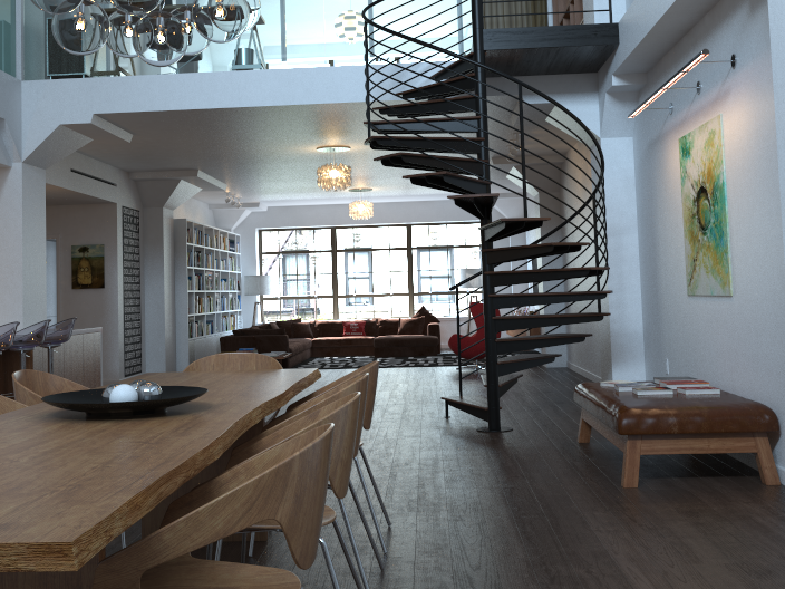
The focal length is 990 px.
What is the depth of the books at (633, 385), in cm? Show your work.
Endpoints: (615, 386), (656, 386)
True size ≈ 27.2 cm
Apparent size = 656 − 615 = 41 px
Depth = focal length × true size / apparent size = 990 × 27.2 / 41 = 656.8 cm
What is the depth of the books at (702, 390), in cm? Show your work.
Endpoints: (679, 390), (721, 390)
True size ≈ 26.6 cm
Apparent size = 721 − 679 = 42 px
Depth = focal length × true size / apparent size = 990 × 26.6 / 42 = 627.0 cm
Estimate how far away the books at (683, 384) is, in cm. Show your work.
Endpoints: (659, 384), (709, 383)
True size ≈ 33.4 cm
Apparent size = √((709 − 659)² + (384 − 383)²) = 50 px
Depth = focal length × true size / apparent size = 990 × 33.4 / 50 = 661.3 cm
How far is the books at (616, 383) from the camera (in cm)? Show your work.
Endpoints: (599, 383), (638, 383)
True size ≈ 27.3 cm
Apparent size = 638 − 599 = 39 px
Depth = focal length × true size / apparent size = 990 × 27.3 / 39 = 693.0 cm
